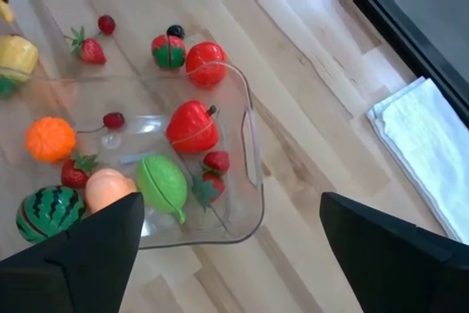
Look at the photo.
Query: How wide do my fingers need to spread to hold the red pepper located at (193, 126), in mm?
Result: About 57 millimetres.
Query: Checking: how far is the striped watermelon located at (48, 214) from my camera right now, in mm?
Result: About 265 millimetres.
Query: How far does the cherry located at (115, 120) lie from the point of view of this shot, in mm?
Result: About 340 millimetres.
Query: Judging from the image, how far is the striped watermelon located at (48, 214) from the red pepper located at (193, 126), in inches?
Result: About 6.5 inches.
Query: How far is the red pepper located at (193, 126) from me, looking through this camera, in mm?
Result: About 308 millimetres.
